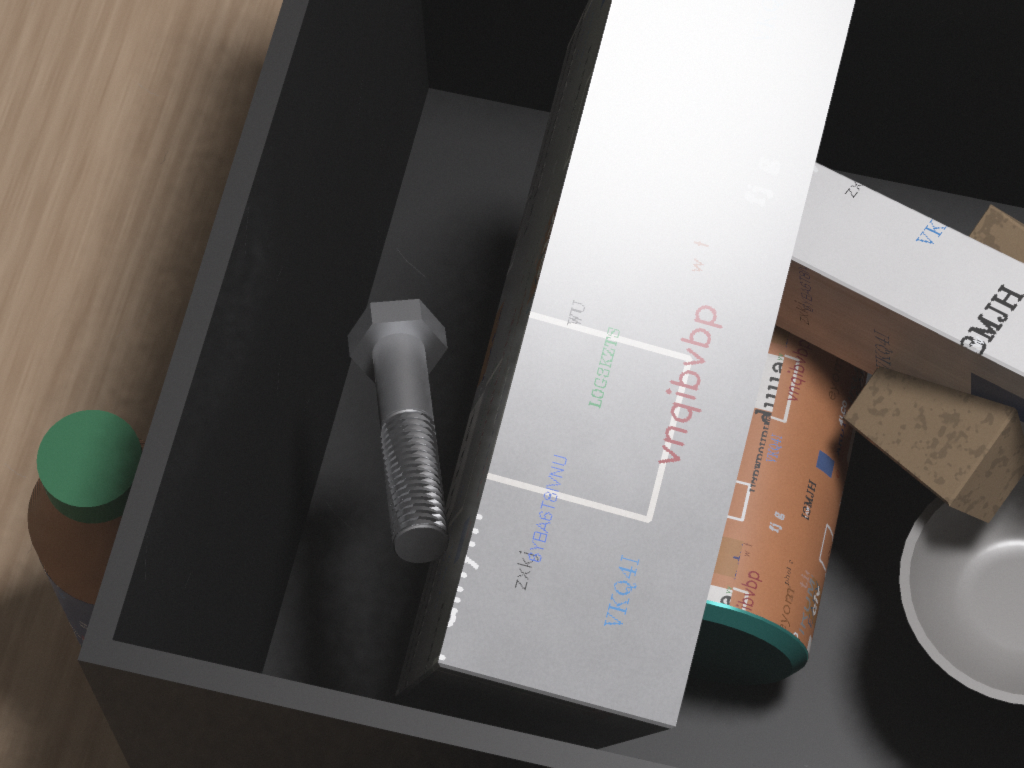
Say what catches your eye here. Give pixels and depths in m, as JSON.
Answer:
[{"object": "box", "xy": [625, 367], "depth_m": 0.730}]

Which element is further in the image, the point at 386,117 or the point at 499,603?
the point at 386,117

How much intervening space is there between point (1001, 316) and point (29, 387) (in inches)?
13.31

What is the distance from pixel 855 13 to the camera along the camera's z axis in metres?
0.926

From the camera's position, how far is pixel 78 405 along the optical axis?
3.262ft

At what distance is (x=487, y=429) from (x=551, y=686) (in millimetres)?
86

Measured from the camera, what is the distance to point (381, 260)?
1011 millimetres

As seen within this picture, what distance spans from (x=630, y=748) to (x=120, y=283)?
0.793 ft

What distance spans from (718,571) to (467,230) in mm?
182

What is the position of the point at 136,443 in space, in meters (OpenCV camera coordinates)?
(-0.107, 0.017, 0.835)

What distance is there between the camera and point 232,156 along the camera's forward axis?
103.1cm

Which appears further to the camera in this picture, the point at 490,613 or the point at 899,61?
the point at 899,61

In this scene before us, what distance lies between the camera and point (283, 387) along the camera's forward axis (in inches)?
34.80

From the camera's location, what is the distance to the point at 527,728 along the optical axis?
2.752 ft

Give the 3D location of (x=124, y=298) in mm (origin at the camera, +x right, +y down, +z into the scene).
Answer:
(-134, -30, 1010)

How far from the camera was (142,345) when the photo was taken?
1003 mm

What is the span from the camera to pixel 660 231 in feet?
2.418

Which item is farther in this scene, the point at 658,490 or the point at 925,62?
the point at 925,62
